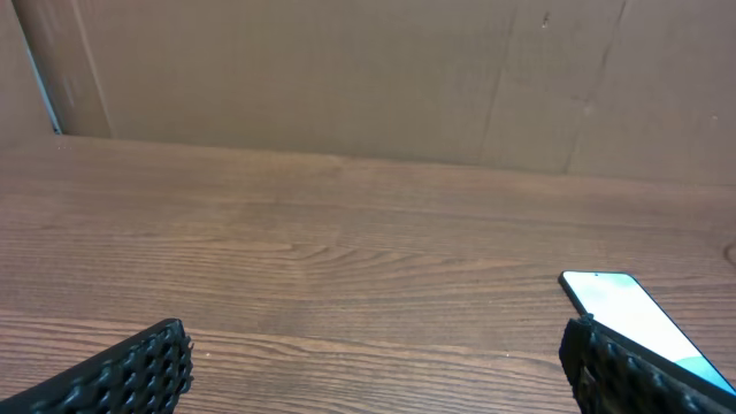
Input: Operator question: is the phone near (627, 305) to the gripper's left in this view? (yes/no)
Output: No
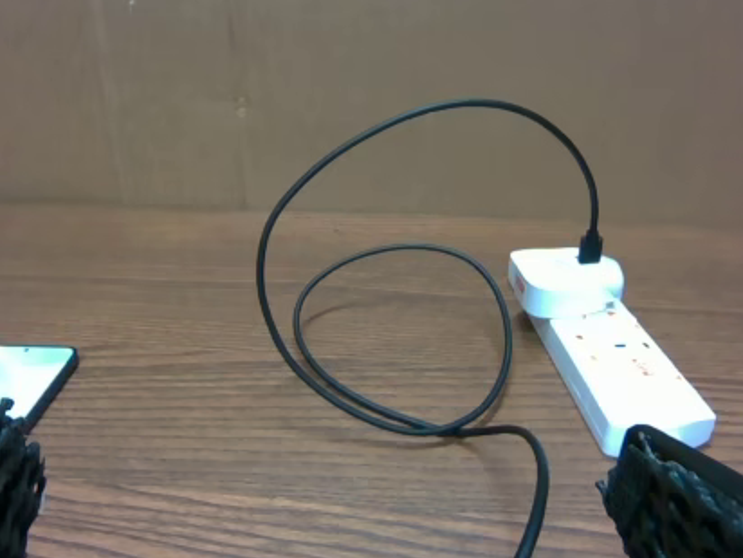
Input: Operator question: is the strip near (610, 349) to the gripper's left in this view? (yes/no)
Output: No
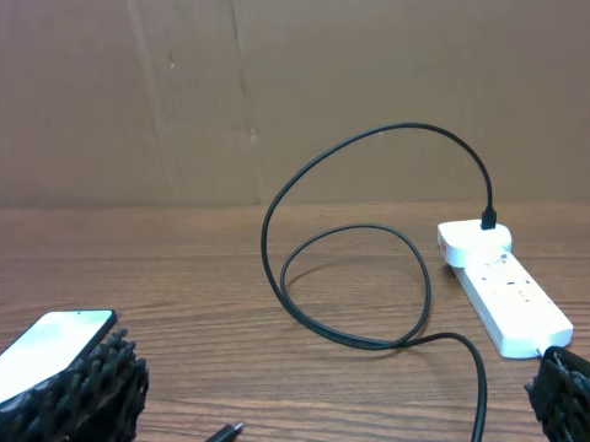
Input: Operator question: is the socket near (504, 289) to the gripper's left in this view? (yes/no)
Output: No
